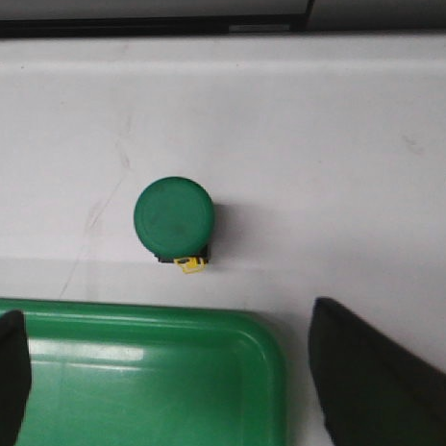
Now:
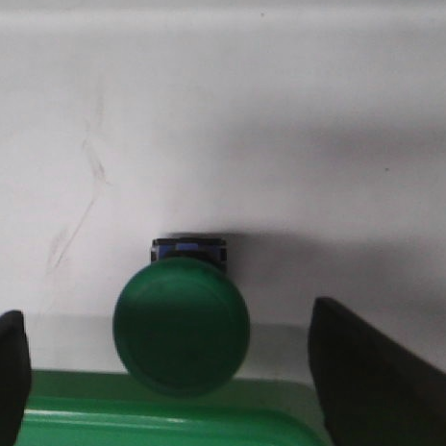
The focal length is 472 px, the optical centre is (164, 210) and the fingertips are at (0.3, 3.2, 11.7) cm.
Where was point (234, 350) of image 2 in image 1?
[205, 224]
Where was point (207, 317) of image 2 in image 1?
[189, 207]
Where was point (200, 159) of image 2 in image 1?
[194, 153]
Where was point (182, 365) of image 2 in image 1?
[174, 236]
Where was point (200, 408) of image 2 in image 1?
[188, 309]
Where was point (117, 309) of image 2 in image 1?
[136, 206]
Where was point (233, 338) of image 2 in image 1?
[204, 221]
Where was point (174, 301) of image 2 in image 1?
[169, 199]
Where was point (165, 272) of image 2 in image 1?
[165, 183]
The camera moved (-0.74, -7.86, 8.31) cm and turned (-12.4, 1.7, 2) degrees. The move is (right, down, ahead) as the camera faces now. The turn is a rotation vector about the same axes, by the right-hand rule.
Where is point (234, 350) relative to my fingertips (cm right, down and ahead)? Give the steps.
Same point in image 1: (205, 224)
Lens distortion: small
With the camera's turn undone = (205, 224) rotated by (12.4, -1.7, -2) degrees = (190, 120)
Parallax in y = 120 - 350 = -230 px
Pixels from centre = 120 - 210 = -90 px
Depth = (focal length * move down - pixels from centre * move ahead) / parallax = (472 * (-7.86) - (-90) * 8.31) / (-230) = (-3709.92 - (-747.9)) / (-230) = -2962.02 / (-230) = 12.9 cm
Right of the camera = (x - centre x) * depth / focal length = (234 - 164) * 12.9 / 472 = 1.9 cm
Down from the camera = (y - centre y) * depth / focal length = (350 - 210) * 12.9 / 472 = 3.8 cm
Offset = (right, down, depth) - fingertips = (1.9, 3.8, 12.9) - (0.3, 3.2, 11.7) = (1.6, 0.6, 1.2) cm
If I closed now, would that point be between the fingertips? maybe
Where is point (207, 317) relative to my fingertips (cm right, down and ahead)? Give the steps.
Same point in image 1: (189, 207)
Lens distortion: small
With the camera's turn undone = (189, 207) rotated by (12.4, -1.7, -2) degrees = (173, 102)
Parallax in y = 102 - 317 = -215 px
Pixels from centre = 102 - 210 = -108 px
Depth = (focal length * move down - pixels from centre * move ahead) / parallax = (472 * (-7.86) - (-108) * 8.31) / (-215) = (-3709.92 - (-897.48)) / (-215) = -2812.44 / (-215) = 13.1 cm
Right of the camera = (x - centre x) * depth / focal length = (207 - 164) * 13.1 / 472 = 1.2 cm
Down from the camera = (y - centre y) * depth / focal length = (317 - 210) * 13.1 / 472 = 3.0 cm
Offset = (right, down, depth) - fingertips = (1.2, 3.0, 13.1) - (0.3, 3.2, 11.7) = (0.9, -0.2, 1.4) cm
If I closed now, would that point be between the fingertips? maybe
